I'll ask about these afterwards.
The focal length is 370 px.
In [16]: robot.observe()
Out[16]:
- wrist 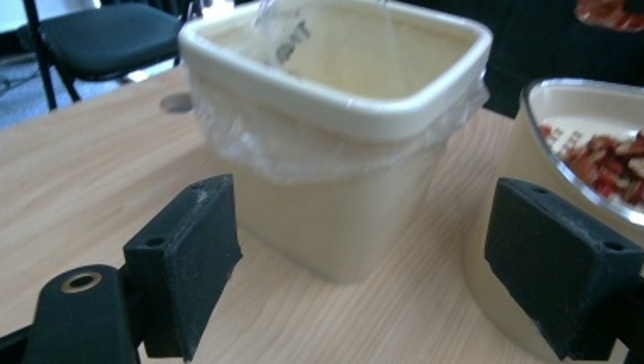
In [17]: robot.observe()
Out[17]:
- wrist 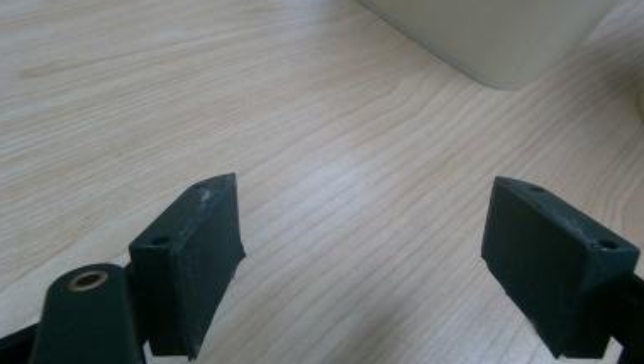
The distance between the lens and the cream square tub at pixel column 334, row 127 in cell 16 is 17cm.
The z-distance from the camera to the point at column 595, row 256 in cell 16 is 6cm.
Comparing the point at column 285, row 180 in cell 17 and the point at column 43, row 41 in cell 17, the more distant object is the point at column 43, row 41 in cell 17.
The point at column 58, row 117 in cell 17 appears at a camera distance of 15cm.
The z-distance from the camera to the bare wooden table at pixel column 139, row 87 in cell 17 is 17cm.
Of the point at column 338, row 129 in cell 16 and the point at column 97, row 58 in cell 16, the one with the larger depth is the point at column 97, row 58 in cell 16.
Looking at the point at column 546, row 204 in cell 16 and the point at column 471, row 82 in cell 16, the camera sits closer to the point at column 546, row 204 in cell 16.
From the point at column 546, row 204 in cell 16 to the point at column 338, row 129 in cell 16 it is 11cm.
